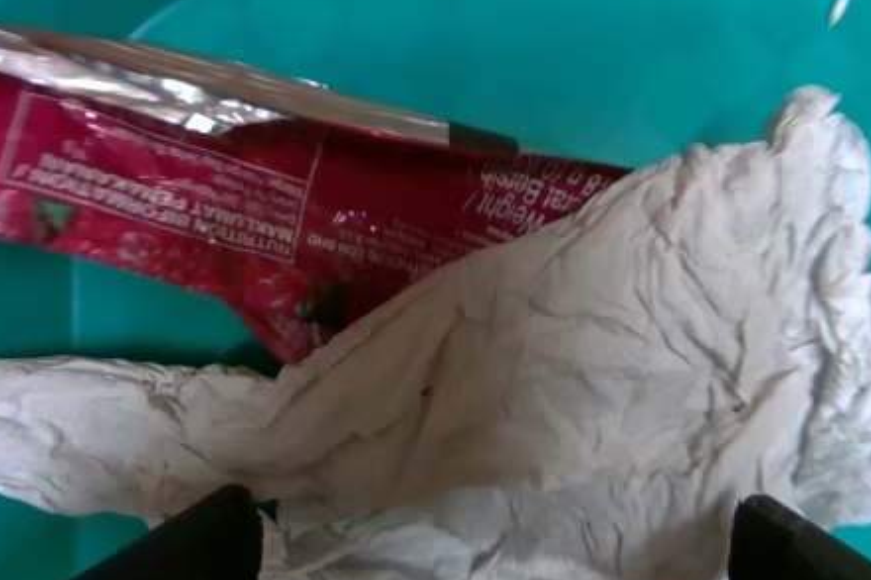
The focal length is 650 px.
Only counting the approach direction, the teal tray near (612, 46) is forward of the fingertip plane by 56 mm.
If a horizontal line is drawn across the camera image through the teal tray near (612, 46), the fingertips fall below it.
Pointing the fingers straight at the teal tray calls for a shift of 22 mm to the right and 61 mm up.
